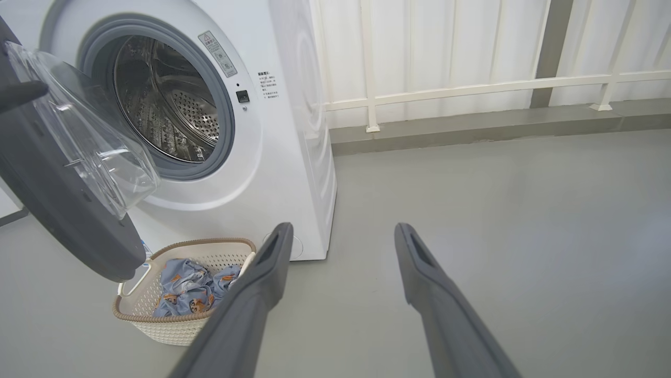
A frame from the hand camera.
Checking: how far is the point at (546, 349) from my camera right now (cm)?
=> 44.6 centimeters.
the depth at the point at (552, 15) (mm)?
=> 1059 millimeters.
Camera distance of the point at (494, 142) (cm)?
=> 121.2 centimeters.
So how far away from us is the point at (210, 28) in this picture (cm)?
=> 44.1 centimeters.
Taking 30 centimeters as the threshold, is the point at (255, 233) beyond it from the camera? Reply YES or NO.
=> YES.
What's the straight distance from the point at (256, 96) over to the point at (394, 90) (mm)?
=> 968 millimeters.
